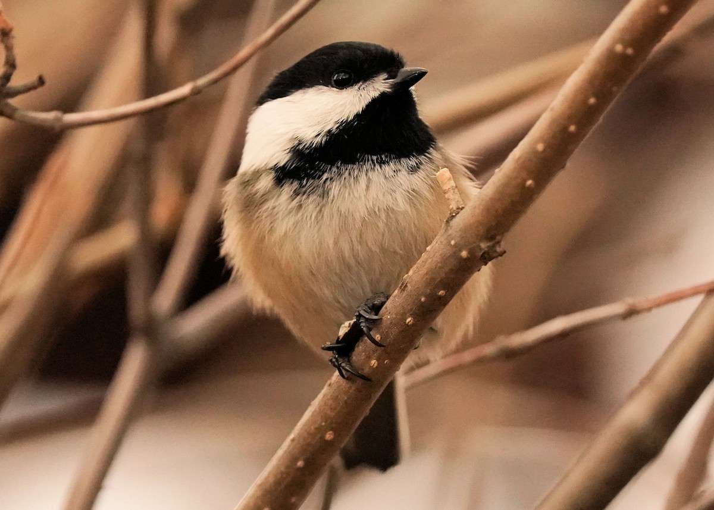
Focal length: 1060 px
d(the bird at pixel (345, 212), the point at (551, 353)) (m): 0.13
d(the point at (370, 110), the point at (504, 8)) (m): 0.08
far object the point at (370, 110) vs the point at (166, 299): point at (166, 299)
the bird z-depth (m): 0.24
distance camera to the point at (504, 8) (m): 0.31
